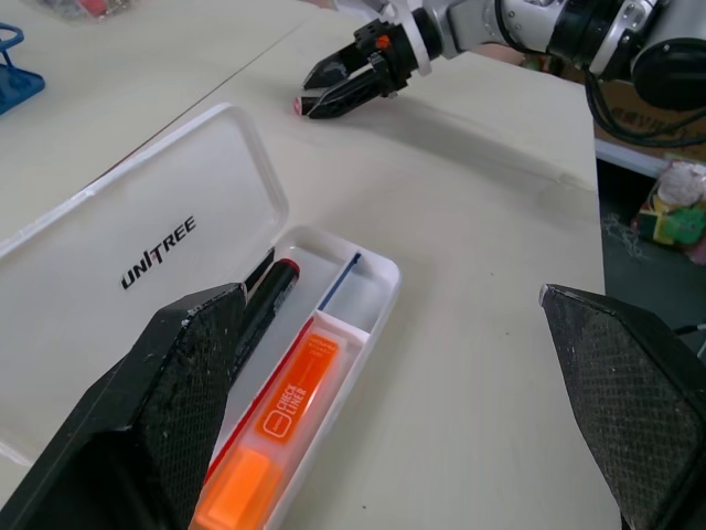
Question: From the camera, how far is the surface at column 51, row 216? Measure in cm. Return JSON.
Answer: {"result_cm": 17.5}

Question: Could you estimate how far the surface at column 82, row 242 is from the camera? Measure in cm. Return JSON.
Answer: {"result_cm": 18.7}

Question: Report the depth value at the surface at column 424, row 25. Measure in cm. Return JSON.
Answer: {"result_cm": 38.6}

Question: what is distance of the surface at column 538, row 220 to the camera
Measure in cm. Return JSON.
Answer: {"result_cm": 37.8}

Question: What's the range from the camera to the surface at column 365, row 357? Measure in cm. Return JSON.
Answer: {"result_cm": 25.6}

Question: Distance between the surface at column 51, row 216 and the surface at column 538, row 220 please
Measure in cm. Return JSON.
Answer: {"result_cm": 34.9}

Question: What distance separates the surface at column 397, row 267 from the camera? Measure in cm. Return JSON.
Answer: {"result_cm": 29.0}

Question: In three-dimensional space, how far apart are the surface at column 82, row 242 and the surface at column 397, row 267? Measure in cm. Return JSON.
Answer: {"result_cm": 17.9}

